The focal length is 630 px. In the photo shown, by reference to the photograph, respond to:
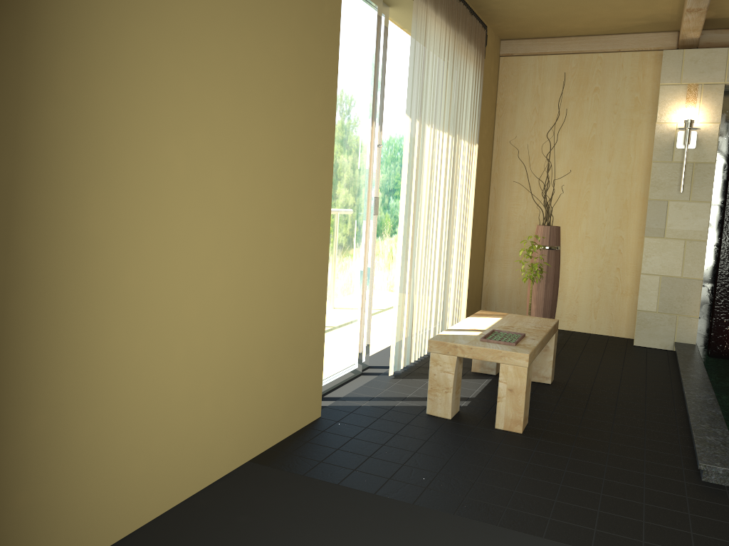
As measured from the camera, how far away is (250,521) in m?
2.14

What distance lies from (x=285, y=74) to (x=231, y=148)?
48cm

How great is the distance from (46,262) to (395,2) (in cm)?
292

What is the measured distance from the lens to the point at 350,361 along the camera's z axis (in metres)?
3.88

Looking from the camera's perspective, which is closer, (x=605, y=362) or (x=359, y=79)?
(x=359, y=79)

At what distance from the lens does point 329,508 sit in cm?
225

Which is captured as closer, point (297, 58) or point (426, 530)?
point (426, 530)

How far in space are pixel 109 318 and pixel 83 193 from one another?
14.9 inches

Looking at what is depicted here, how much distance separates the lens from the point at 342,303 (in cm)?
369

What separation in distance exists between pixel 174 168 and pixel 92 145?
33 centimetres

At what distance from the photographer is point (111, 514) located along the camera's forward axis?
1935mm

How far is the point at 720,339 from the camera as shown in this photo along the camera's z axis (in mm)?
5061

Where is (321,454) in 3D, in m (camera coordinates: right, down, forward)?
(-0.19, 0.83, 2.72)

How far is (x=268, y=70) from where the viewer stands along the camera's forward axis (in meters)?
2.48

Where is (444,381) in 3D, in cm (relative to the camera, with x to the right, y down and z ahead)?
(41, 61, 325)

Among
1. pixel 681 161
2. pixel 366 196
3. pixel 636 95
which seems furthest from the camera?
pixel 636 95

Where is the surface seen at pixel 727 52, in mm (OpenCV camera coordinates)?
(2811, -1639, 4892)

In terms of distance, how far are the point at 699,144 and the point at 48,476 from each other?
16.6 feet

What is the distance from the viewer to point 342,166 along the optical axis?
11.6 feet

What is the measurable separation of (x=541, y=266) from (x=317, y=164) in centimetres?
268

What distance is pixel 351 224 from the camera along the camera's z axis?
371 cm

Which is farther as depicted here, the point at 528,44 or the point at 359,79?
the point at 528,44

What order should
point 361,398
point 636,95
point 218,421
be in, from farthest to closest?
point 636,95 > point 361,398 > point 218,421
